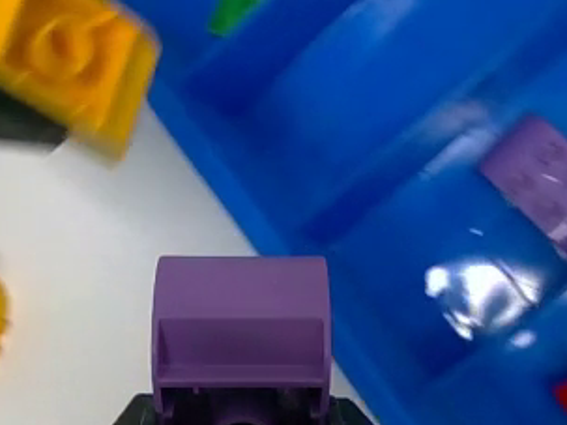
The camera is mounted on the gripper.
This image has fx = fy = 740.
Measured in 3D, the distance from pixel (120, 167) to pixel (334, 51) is 12.8 cm.
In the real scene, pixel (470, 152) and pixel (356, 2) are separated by 8.9 cm, point to point.
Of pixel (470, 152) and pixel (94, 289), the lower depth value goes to pixel (470, 152).
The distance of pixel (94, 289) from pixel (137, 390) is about 6.0 cm.
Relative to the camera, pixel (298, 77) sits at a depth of 36.7 cm.
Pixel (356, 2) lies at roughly 35.8 cm from the camera.
